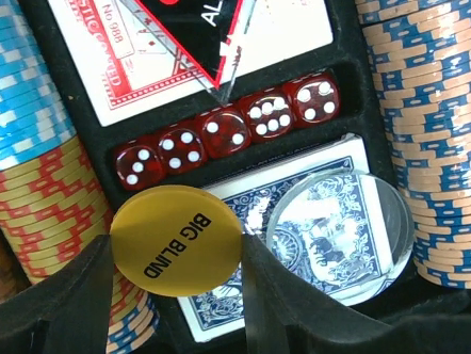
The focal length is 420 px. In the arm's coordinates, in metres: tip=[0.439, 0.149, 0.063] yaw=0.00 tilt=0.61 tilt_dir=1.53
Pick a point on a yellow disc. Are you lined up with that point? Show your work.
Yellow disc: at (176, 235)
Going straight down, the gripper lands at: (179, 245)
Gap right in the picture ~ -0.001 m
Gap up in the picture ~ 0.005 m
Picture right, in the arm's axes = (cos(yaw), sin(yaw)) = (cos(0.00), sin(0.00)) = (1.000, 0.000)
Picture up, in the arm's axes = (-sin(yaw), cos(yaw)) = (0.000, 1.000)
Move = gap right * picture right + gap up * picture up = -0.001 * (1.000, 0.000) + 0.005 * (0.000, 1.000) = (-0.001, 0.005) m
New position = tip + move = (0.439, 0.149) + (-0.001, 0.005) = (0.438, 0.154) m
Distance to move = sqrt((-0.001)**2 + 0.005**2) = 0.005 m
Lined up (within 0.02 m)? 0.005 < 0.02, so yes
